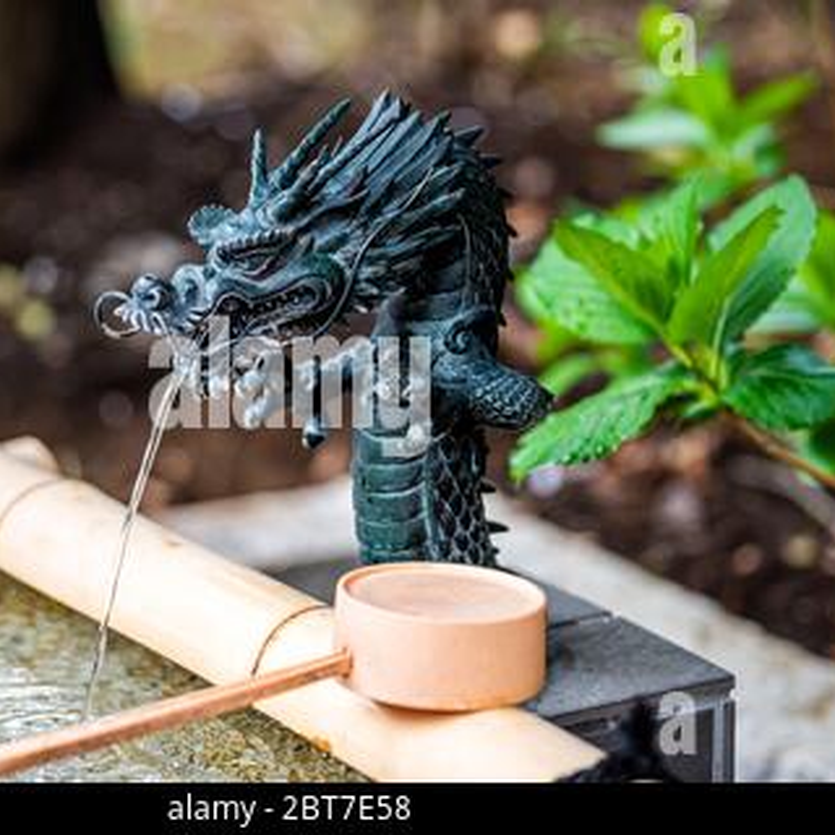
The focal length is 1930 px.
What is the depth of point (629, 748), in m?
1.712
